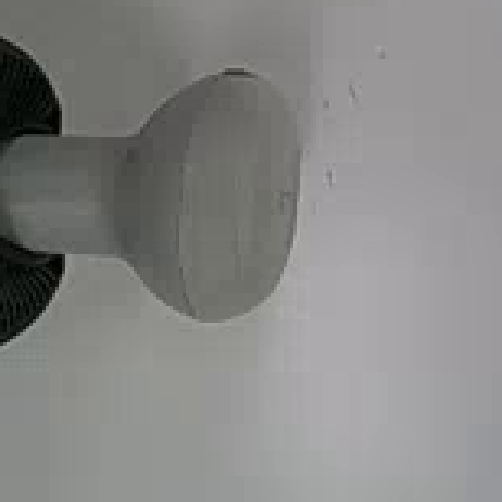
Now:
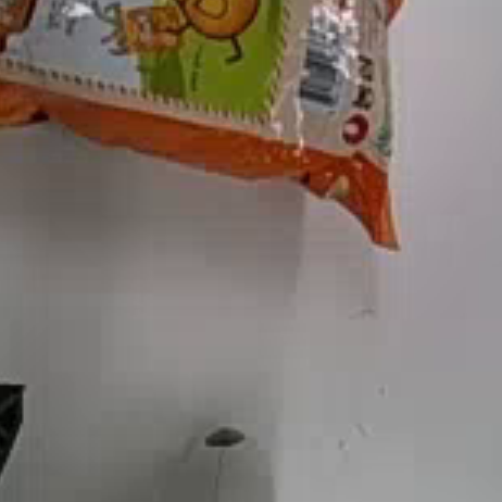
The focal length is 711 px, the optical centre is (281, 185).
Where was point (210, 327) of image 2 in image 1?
out of view
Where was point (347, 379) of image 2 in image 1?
[345, 33]
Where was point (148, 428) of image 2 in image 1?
[109, 48]
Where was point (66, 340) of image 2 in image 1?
out of view
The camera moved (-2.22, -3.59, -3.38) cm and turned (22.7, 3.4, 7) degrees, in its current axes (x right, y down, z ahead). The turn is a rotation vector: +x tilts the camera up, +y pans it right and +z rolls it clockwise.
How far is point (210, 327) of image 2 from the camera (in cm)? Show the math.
In image 1: out of view, so can't triangulate
Estimated depth: about 29.4 cm
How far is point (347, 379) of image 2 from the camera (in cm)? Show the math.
In image 1: (345, 33)
Lens distortion: small
Without the rotation = (345, 33) rotated by (-22.7, -3.4, -7) degrees = (300, 314)
Disparity in y = 314 - 379 = -65 px
Pixels from centre = 314 - 185 = 129 px
Depth = (focal length * move down - pixels from centre * move ahead) / disparity = (711 * (-3.59) - 129 * (-3.38)) / (-65) = (-2552.49 - (-436.02)) / (-65) = -2116.47 / (-65) = 32.6 cm
